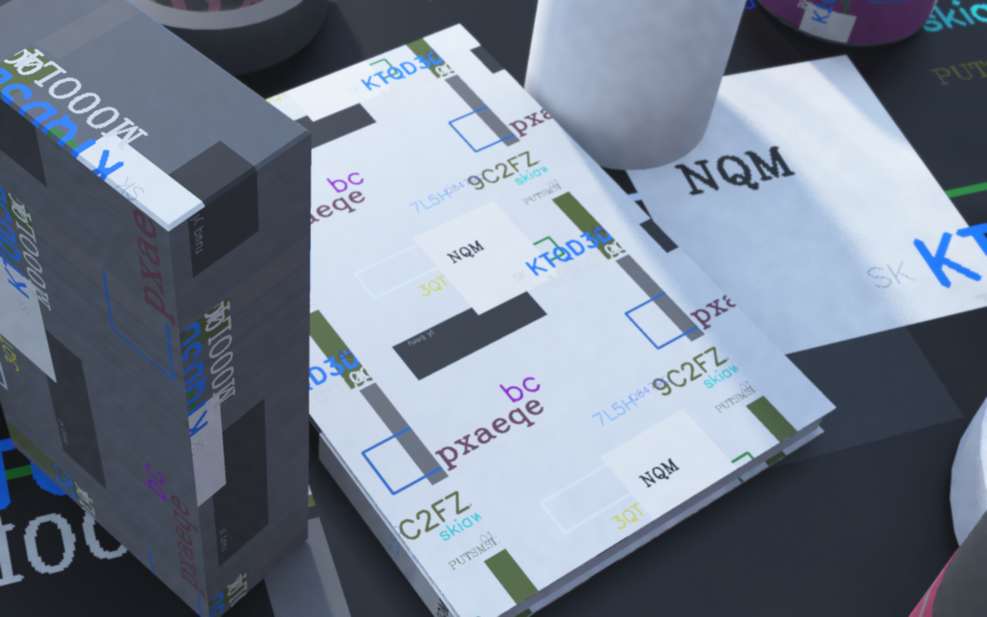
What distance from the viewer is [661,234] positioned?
51.3 cm

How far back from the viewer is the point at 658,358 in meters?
0.48

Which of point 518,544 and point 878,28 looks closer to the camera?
point 518,544

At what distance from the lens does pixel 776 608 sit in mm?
442

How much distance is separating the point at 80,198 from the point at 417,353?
0.18m

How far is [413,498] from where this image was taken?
435 mm

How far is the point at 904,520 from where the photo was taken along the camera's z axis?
18.36 inches

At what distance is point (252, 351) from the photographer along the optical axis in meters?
0.34

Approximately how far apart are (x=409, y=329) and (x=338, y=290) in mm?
29

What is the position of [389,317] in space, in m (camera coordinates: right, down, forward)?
(-0.035, 0.003, 0.477)

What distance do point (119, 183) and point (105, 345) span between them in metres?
0.07

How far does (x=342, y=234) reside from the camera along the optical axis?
0.50 m

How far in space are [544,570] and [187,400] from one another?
139 millimetres

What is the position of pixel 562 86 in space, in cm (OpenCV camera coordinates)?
(2.6, -8.2, 53.4)

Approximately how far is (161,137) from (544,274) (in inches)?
8.52

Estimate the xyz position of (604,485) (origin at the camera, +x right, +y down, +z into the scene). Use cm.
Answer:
(3.4, 5.5, 44.5)

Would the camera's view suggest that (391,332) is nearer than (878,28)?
Yes

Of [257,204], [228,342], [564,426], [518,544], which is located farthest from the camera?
[564,426]

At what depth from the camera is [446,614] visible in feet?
1.37

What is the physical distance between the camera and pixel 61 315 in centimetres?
35.2

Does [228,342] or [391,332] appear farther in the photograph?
[391,332]

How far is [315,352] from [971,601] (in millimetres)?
255

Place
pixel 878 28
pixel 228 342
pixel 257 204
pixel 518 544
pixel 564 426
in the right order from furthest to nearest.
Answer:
pixel 878 28
pixel 564 426
pixel 518 544
pixel 228 342
pixel 257 204
